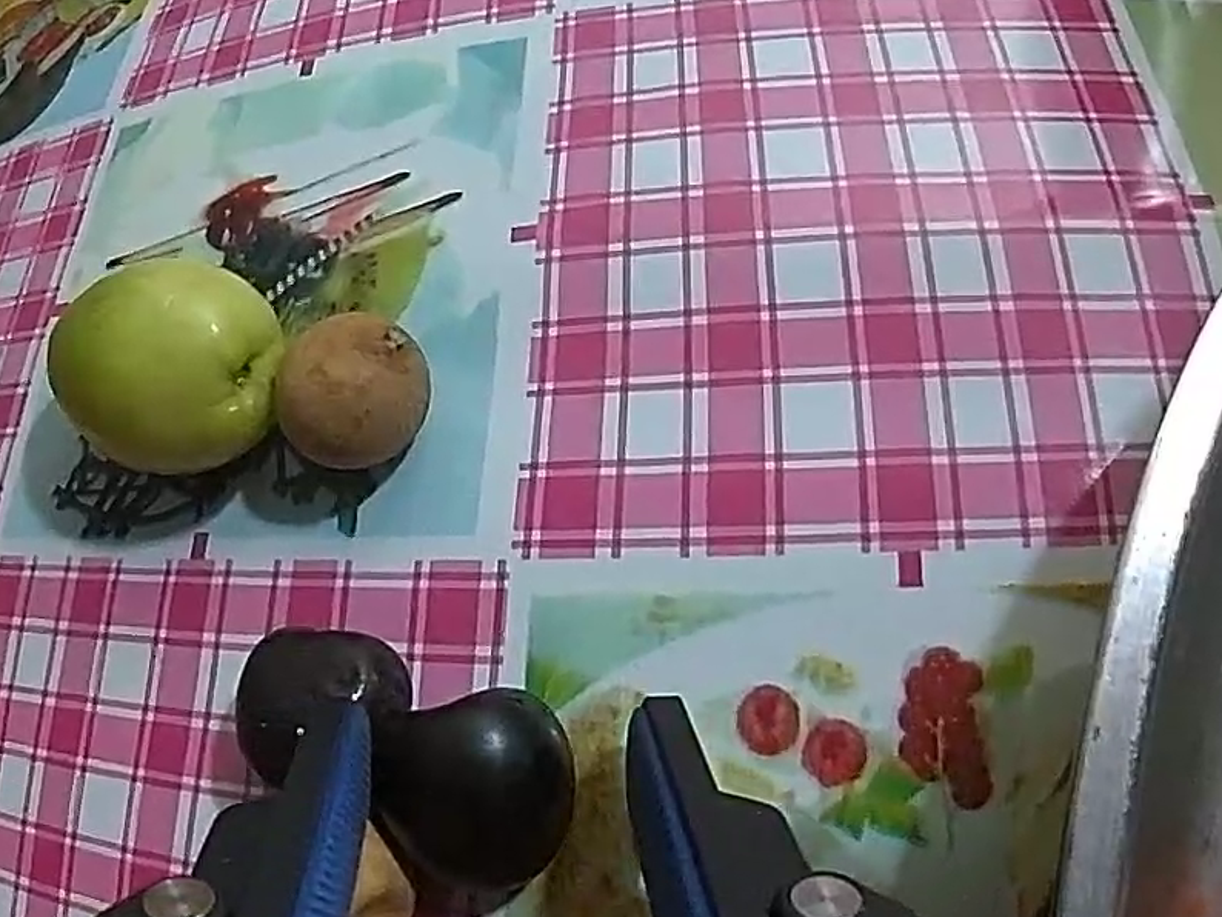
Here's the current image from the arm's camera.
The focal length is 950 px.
The small brown fruit seen at column 351, row 379 is roughly 2.5 cm across.
